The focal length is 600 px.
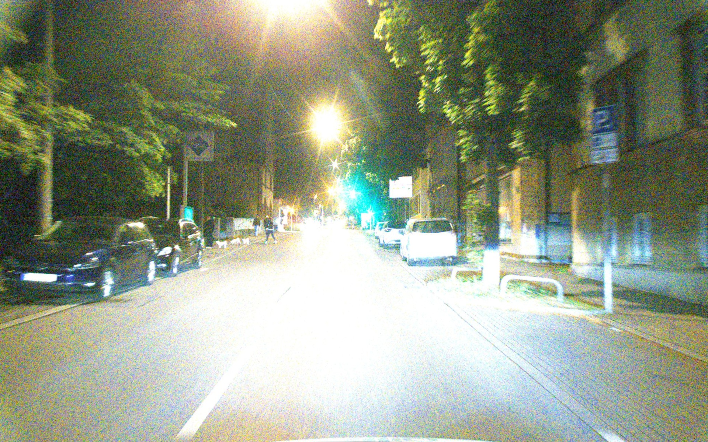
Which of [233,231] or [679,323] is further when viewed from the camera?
[233,231]

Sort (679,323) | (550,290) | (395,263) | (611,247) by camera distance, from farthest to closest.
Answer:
(395,263)
(611,247)
(550,290)
(679,323)

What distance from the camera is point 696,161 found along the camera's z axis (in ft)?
34.3

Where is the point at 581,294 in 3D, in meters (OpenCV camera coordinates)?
(4.36, 1.45, 11.70)

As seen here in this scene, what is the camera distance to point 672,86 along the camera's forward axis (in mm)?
11243

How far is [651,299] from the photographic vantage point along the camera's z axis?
35.3 ft

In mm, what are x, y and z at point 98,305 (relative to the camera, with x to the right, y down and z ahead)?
(-4555, 1456, 10371)

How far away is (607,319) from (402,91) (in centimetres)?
3298

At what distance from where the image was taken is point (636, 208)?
1264 cm

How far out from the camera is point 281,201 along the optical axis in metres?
79.1

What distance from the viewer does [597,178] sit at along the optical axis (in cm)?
1461

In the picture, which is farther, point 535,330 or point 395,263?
point 395,263

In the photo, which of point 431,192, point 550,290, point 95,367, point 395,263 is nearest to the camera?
point 95,367

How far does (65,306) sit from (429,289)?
7.31 m

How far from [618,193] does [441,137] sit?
85.2 feet

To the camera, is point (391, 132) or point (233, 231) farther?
point (233, 231)

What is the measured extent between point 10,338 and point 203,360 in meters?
2.92

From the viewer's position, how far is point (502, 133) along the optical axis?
44.0 feet

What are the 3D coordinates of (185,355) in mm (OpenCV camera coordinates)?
(-1969, 1490, 6731)

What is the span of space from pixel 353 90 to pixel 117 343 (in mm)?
33930

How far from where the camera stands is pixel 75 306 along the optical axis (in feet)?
33.3

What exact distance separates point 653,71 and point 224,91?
541 inches

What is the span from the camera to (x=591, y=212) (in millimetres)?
14953
